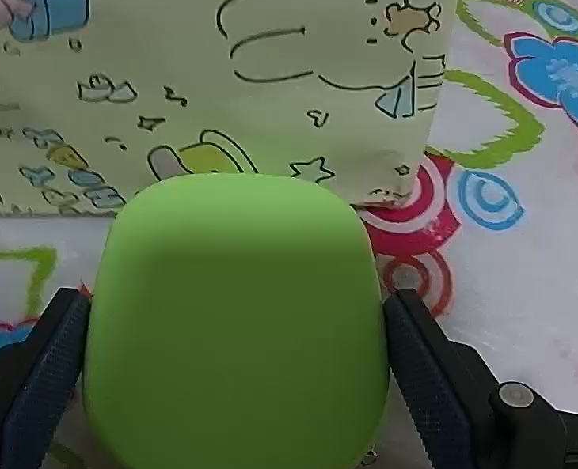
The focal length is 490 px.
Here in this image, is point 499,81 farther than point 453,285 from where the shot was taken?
Yes

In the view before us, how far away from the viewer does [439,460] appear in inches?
3.25

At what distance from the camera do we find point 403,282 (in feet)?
0.502

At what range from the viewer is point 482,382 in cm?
8.5

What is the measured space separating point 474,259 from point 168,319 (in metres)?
0.101

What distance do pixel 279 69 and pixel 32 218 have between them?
0.371 feet

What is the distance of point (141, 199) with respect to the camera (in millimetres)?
133

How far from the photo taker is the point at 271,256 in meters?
0.126

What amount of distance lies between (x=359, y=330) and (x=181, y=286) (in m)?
0.045

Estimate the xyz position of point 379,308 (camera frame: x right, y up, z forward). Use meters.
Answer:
(0.023, -0.019, 0.122)

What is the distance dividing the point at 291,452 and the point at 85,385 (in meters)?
0.049

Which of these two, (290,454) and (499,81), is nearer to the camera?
(290,454)

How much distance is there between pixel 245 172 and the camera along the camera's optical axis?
0.141 m

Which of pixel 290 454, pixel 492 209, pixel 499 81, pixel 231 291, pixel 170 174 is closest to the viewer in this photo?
pixel 290 454

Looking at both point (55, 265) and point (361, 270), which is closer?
point (361, 270)

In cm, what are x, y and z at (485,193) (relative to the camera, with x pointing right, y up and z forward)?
(7.4, 1.4, 17.2)

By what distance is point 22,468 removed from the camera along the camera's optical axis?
7.0cm

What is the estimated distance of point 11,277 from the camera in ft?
0.495

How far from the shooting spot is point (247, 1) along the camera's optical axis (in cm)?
9.4

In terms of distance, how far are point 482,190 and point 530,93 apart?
2.79 inches

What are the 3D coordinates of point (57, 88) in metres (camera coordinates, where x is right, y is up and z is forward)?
(-0.058, 0.036, 0.109)

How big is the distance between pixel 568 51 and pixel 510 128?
89 mm

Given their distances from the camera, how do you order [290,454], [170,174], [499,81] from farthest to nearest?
[499,81]
[170,174]
[290,454]
